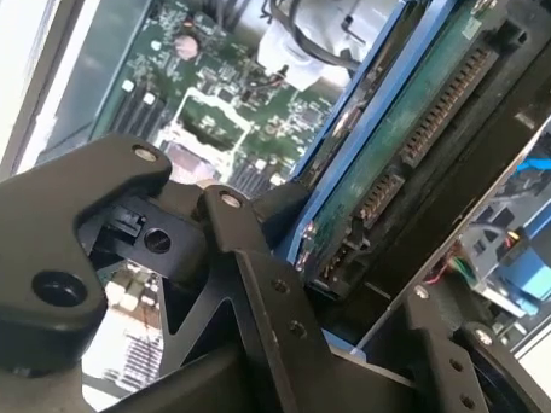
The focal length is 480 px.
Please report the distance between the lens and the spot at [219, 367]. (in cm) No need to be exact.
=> Approximately 8 centimeters.
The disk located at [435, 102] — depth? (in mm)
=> Maybe 104 millimeters.
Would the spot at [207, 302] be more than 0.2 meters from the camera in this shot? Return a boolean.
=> false
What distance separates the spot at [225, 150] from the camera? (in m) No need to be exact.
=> I'd estimate 0.48 meters.
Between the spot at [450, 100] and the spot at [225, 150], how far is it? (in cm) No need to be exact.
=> Approximately 39 centimeters.
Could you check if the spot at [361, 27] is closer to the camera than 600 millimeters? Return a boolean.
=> true
